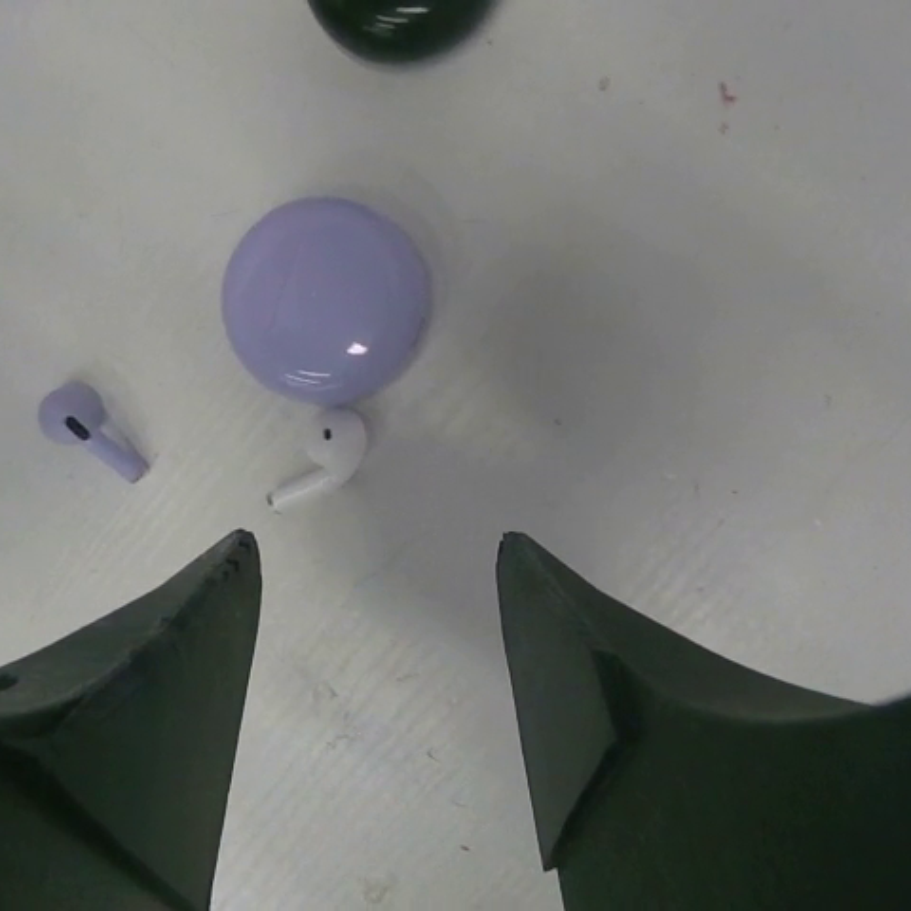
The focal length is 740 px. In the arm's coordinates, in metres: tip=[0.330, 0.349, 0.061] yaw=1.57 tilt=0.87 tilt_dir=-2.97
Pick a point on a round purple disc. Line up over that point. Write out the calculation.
Round purple disc: pixel (327, 283)
Going straight down, the gripper lands at: (412, 525)
Gap right in the image ≈ -0.016 m
Gap up in the image ≈ 0.057 m
Image right, in the arm's axes = (cos(yaw), sin(yaw)) = (cos(1.57), sin(1.57)) = (0.001, 1.000)
Image up, in the arm's axes = (-sin(yaw), cos(yaw)) = (-1.000, 0.001)
Move = gap right × image right + gap up × image up = -0.016 × (0.001, 1.000) + 0.057 × (-1.000, 0.001) = (-0.057, -0.016) m
Target = tip + move = (0.330, 0.349) + (-0.057, -0.016) = (0.273, 0.333) m
Length of the move = √((-0.057)² + (-0.016)²) = 0.059 m
Lined up before the move (within 0.02 m)? 0.059 ≥ 0.02, so no
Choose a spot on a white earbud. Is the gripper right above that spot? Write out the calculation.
White earbud: pixel (334, 446)
Going straight down, the gripper lands at: (412, 525)
Gap right in the image ≈ -0.018 m
Gap up in the image ≈ 0.020 m
Image right, in the arm's axes = (cos(yaw), sin(yaw)) = (cos(1.57), sin(1.57)) = (0.001, 1.000)
Image up, in the arm's axes = (-sin(yaw), cos(yaw)) = (-1.000, 0.001)
Move = gap right × image right + gap up × image up = -0.018 × (0.001, 1.000) + 0.020 × (-1.000, 0.001) = (-0.020, -0.018) m
Target = tip + move = (0.330, 0.349) + (-0.020, -0.018) = (0.310, 0.331) m
Length of the move = √((-0.020)² + (-0.018)²) = 0.027 m
Lined up (within 0.02 m)? 0.027 ≥ 0.02, so no
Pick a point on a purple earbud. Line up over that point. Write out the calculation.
Purple earbud: pixel (73, 416)
Going straight down, the gripper lands at: (412, 525)
Gap right in the image ≈ -0.087 m
Gap up in the image ≈ 0.027 m
Image right, in the arm's axes = (cos(yaw), sin(yaw)) = (cos(1.57), sin(1.57)) = (0.001, 1.000)
Image up, in the arm's axes = (-sin(yaw), cos(yaw)) = (-1.000, 0.001)
Move = gap right × image right + gap up × image up = -0.087 × (0.001, 1.000) + 0.027 × (-1.000, 0.001) = (-0.027, -0.087) m
Target = tip + move = (0.330, 0.349) + (-0.027, -0.087) = (0.303, 0.262) m
Length of the move = √((-0.027)² + (-0.087)²) = 0.091 m
Lined up before the move (within 0.02 m)? 0.091 ≥ 0.02, so no
